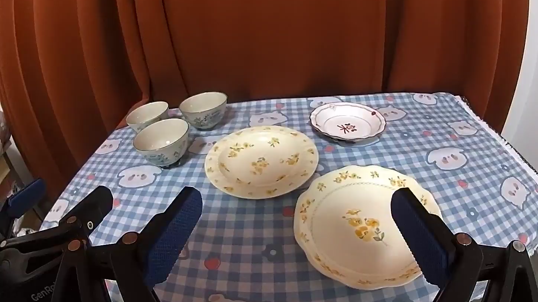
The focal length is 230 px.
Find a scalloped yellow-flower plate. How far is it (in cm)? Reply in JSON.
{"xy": [256, 162], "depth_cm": 42.9}
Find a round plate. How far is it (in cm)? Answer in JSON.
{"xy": [349, 122], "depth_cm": 54.9}
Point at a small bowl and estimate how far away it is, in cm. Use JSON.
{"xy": [201, 103], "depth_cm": 57.4}
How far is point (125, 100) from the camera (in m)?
0.631
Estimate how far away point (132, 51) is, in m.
0.505
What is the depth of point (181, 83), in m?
0.619
